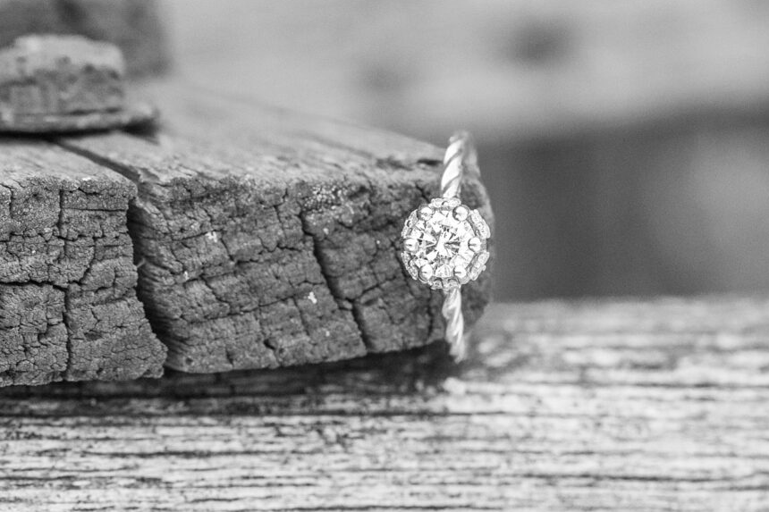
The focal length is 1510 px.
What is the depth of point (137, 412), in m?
0.14
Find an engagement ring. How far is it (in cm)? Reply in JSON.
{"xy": [447, 241], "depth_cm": 13.6}
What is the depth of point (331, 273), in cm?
13.8
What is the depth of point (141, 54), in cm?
18.9
